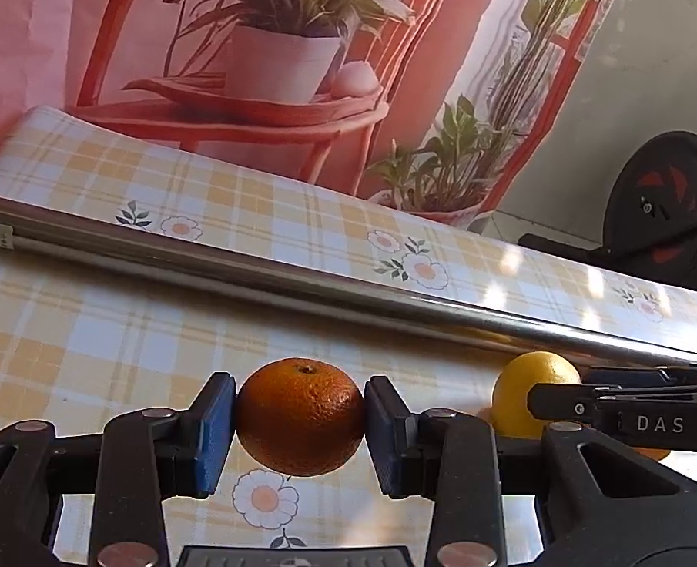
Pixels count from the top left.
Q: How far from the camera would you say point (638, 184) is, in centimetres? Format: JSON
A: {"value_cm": 141.3}
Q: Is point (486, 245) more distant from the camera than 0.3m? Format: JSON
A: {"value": true}
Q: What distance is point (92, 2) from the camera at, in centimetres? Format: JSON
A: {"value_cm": 40.1}
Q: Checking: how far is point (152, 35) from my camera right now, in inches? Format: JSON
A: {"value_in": 18.2}
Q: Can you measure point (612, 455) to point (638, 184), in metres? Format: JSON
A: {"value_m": 1.552}
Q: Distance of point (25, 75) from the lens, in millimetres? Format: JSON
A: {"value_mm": 402}
